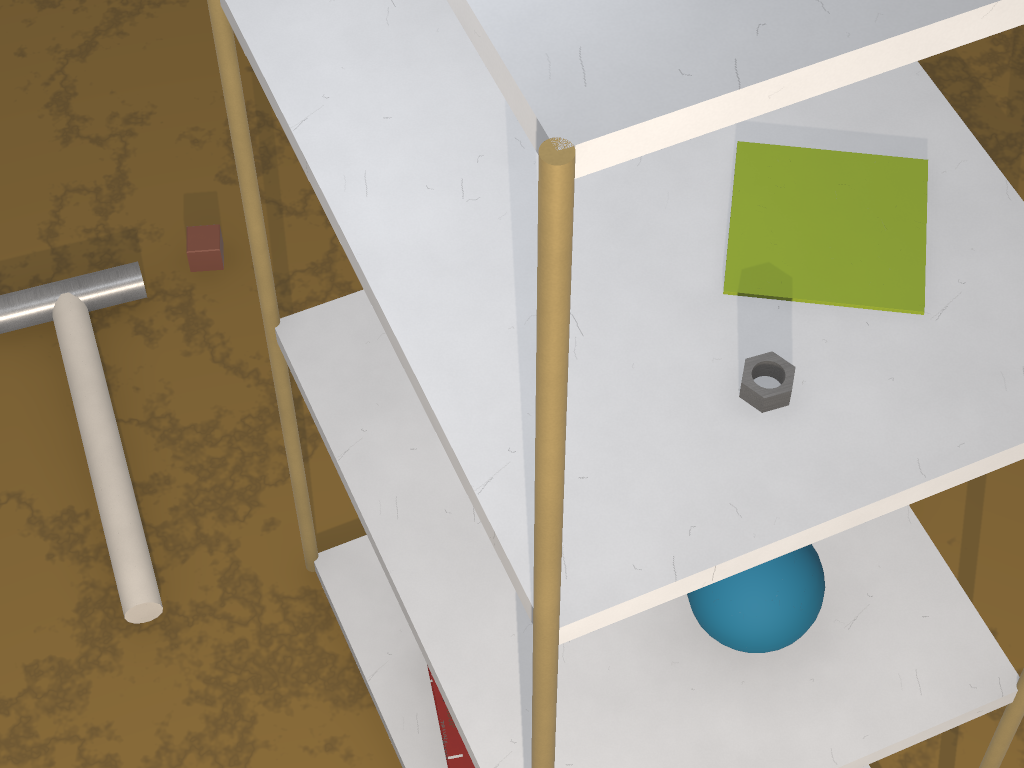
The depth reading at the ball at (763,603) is 37.8 inches.
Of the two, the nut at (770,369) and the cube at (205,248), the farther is the cube.
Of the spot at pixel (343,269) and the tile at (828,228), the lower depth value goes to the tile at (828,228).
